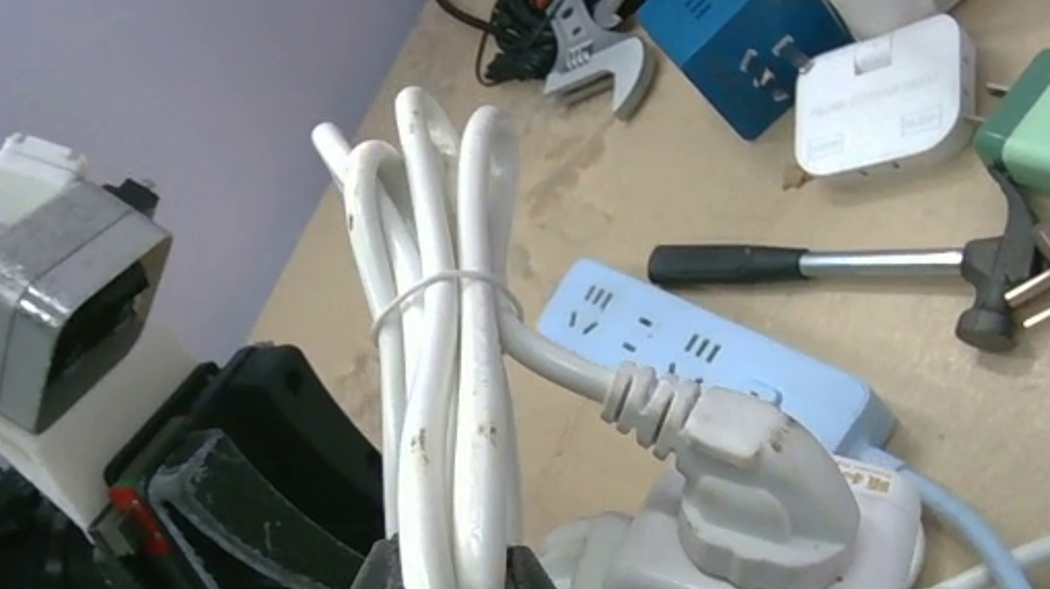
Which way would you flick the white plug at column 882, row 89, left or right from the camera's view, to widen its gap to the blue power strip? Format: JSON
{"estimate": "right"}
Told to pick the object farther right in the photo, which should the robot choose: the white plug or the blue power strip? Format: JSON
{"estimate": "the white plug"}
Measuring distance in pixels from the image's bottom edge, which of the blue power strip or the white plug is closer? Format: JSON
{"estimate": "the blue power strip"}
